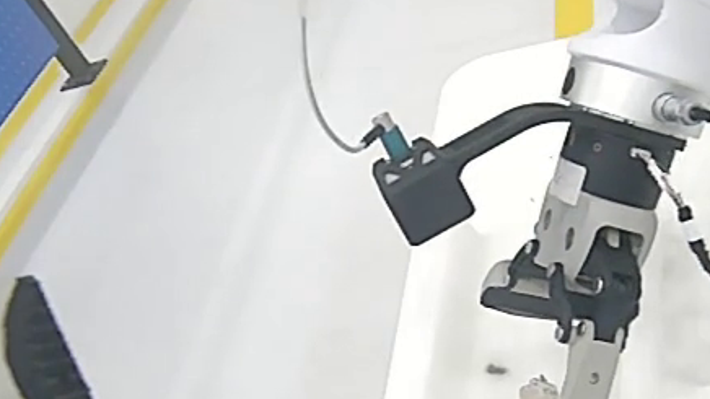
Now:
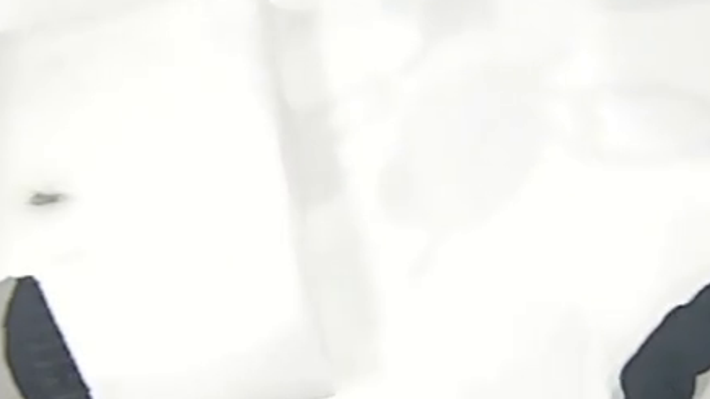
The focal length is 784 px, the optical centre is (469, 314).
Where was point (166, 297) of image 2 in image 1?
out of view
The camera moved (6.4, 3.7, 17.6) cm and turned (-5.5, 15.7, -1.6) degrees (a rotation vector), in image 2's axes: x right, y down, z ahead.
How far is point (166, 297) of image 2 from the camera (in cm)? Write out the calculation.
Match in image 1: out of view, so can't triangulate
Estimated depth: about 30.9 cm
